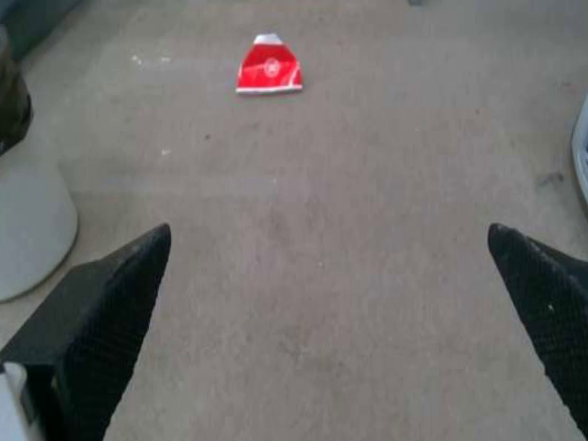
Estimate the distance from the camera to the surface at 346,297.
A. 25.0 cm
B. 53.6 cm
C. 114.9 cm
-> B
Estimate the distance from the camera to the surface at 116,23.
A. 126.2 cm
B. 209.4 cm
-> A
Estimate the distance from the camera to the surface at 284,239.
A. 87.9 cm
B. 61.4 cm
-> B
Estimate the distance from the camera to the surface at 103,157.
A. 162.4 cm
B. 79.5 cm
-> B
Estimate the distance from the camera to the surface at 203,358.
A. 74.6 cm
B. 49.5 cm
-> B
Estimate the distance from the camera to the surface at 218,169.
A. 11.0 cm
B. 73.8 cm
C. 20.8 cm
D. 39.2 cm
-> B
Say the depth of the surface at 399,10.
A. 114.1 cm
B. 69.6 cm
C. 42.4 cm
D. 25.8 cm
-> A
